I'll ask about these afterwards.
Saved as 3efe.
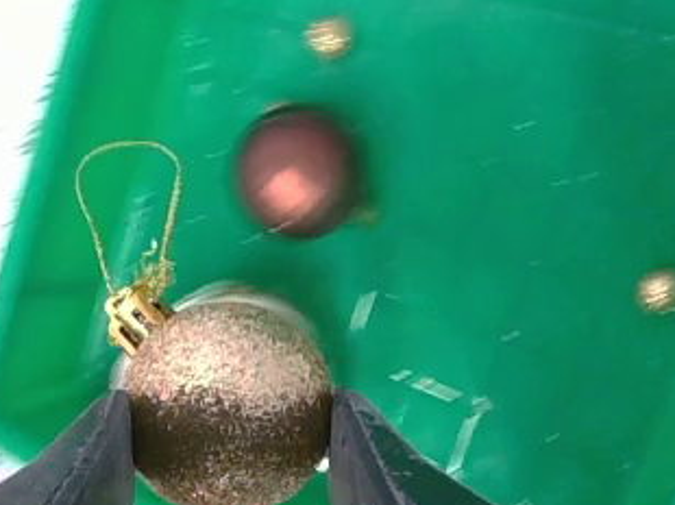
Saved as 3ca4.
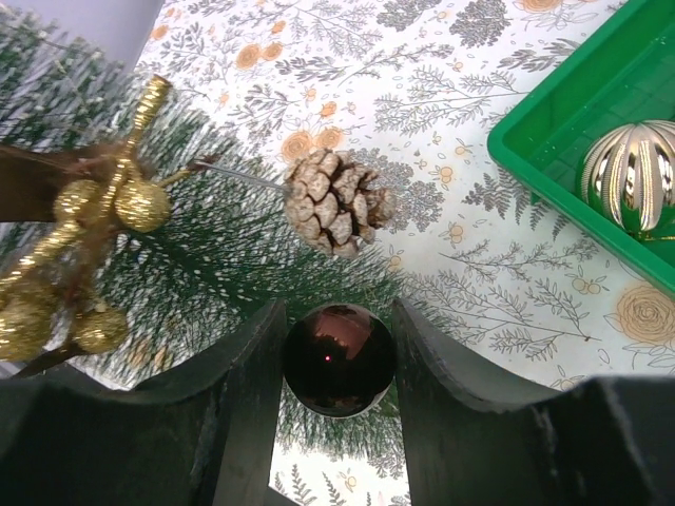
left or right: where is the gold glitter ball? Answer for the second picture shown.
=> left
